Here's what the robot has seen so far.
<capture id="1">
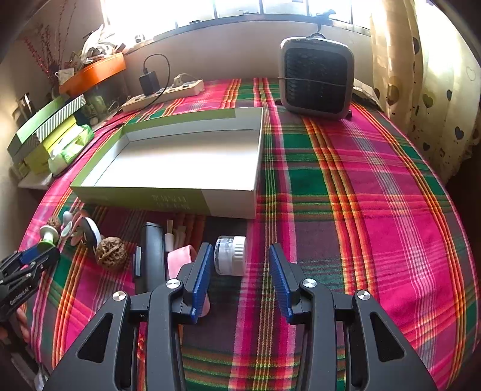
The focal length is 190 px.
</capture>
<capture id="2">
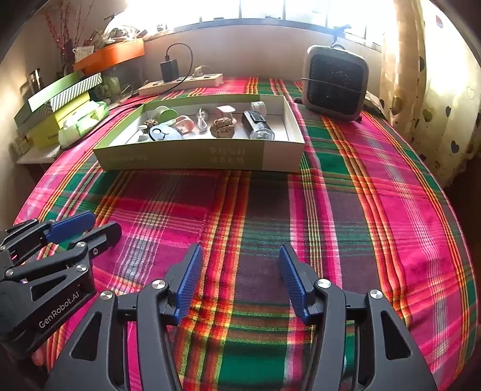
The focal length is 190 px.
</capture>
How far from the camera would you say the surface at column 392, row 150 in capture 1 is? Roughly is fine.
20 cm
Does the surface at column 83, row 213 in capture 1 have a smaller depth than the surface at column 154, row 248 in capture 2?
no
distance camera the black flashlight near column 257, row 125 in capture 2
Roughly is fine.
20 cm
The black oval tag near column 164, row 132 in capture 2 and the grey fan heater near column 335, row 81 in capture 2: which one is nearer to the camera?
the black oval tag
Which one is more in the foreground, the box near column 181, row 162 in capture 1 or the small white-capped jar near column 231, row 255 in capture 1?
the small white-capped jar
